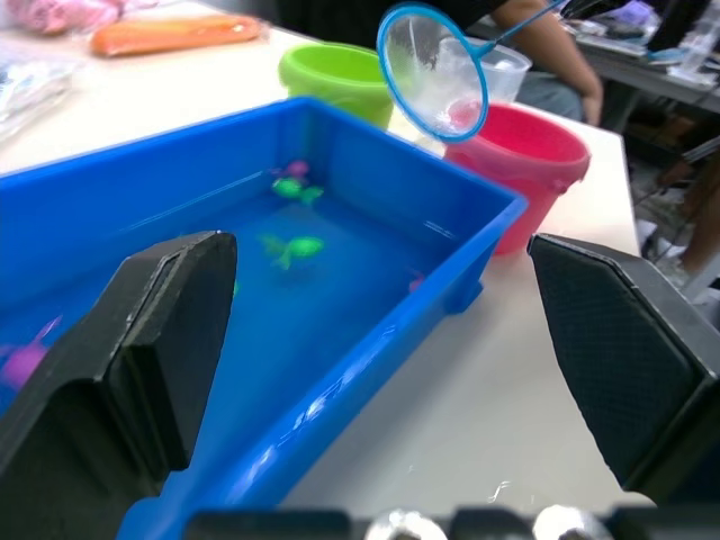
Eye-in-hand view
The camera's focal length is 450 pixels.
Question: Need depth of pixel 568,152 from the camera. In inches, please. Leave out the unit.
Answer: 13.3

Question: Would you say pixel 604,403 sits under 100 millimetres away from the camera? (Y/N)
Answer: Y.

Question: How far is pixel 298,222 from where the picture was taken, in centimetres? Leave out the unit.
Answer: 32.4

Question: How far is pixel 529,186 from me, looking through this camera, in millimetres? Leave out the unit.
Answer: 296

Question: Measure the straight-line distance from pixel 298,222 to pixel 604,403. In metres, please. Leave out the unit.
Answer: 0.271

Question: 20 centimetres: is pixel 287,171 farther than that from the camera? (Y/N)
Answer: Y.

